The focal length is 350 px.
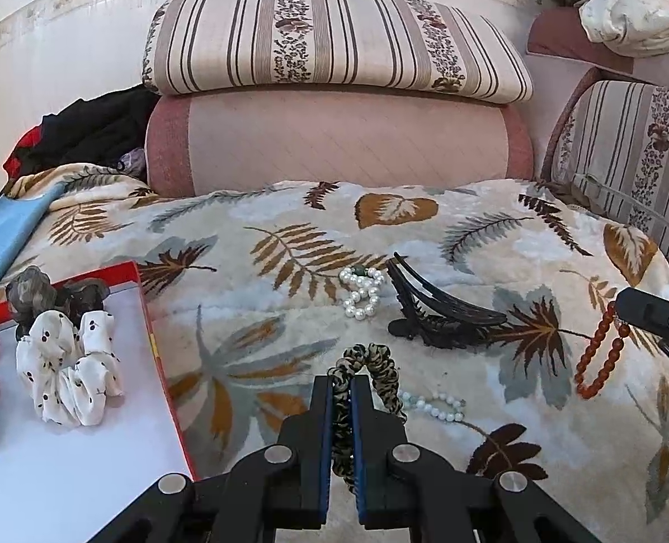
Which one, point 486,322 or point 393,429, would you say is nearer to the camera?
point 393,429

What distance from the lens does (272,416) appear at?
20.1 centimetres

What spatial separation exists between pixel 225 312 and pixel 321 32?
507 mm

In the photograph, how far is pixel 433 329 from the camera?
270 millimetres

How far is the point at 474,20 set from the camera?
591 mm

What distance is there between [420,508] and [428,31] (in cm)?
73.3

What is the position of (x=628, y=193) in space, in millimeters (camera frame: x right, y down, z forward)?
(556, -164, 464)

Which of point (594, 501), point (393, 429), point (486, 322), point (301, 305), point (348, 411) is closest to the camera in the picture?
point (393, 429)

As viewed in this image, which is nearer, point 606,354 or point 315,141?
point 606,354

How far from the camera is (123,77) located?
0.66m

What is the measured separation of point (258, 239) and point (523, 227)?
0.38 m

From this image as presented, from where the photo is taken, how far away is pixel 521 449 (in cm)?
17.5

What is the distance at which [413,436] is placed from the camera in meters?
0.19

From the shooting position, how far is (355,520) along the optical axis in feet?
0.47

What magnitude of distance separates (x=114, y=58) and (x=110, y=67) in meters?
0.03

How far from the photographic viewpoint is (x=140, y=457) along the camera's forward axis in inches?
6.20

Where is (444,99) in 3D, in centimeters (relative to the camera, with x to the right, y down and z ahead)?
(21.1, -34.1, 59.0)

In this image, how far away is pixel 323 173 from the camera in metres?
0.60

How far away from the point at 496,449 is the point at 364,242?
266 millimetres

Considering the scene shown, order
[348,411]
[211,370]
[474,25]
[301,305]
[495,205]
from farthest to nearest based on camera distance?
[474,25]
[495,205]
[301,305]
[211,370]
[348,411]

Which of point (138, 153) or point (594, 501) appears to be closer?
point (594, 501)

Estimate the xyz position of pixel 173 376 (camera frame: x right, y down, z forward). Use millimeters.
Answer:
(-116, 73, 219)
